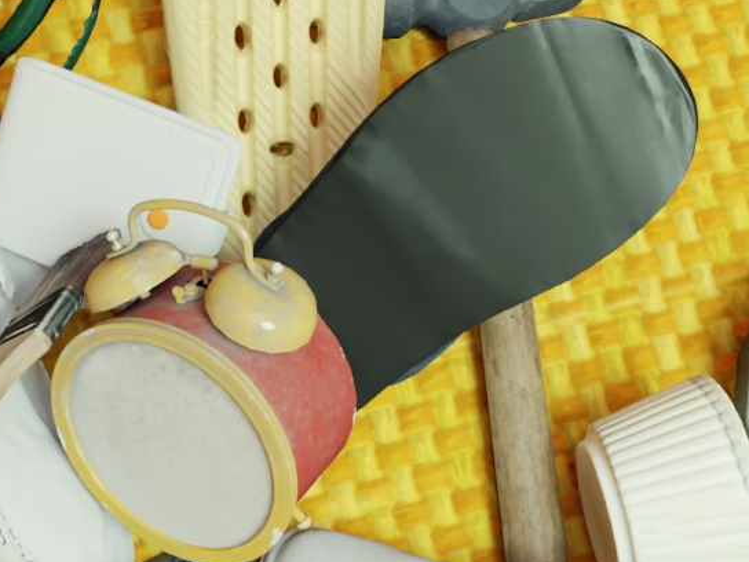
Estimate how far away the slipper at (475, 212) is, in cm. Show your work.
Edge pixels: (312, 288), (674, 64)
Real size across the line of sight ≈ 19.4 cm
Size in the image = sqrt((674 - 312)^2 + (288 - 64)^2) = 426 px
Focal length ≈ 1260 px
Distance = focal length * real size / size in the image = 1260 * 19.4 / 426 = 57.4 cm
